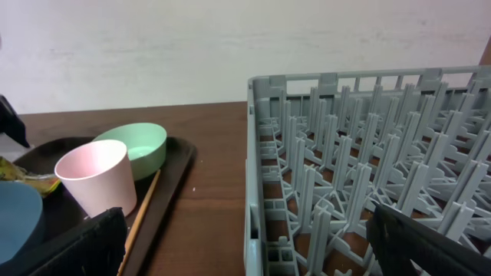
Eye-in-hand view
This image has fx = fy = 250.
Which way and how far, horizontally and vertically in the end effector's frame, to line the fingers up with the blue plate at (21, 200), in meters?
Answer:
Move 0.268 m to the left and 0.121 m down.
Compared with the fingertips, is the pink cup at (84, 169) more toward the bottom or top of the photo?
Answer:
The pink cup at (84, 169) is closer to the top edge than the fingertips.
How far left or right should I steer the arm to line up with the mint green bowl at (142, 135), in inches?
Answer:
Approximately 7.0 in to the left.
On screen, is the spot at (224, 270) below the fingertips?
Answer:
Yep.
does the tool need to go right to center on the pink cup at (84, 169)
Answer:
Nope
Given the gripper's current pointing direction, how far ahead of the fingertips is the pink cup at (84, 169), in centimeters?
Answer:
18.6 cm in the pointing direction.
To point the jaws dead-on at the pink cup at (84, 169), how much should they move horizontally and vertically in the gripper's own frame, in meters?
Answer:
Aligning the claw with the pink cup at (84, 169) in gripper coordinates takes 0.196 m to the left and 0.091 m down.
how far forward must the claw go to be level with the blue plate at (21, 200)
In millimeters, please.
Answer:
164 mm in the pointing direction.
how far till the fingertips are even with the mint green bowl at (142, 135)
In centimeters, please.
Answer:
The mint green bowl at (142, 135): 32.3 cm.
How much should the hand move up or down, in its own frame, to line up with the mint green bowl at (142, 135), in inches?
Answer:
It's 4.2 in down in the gripper's frame.
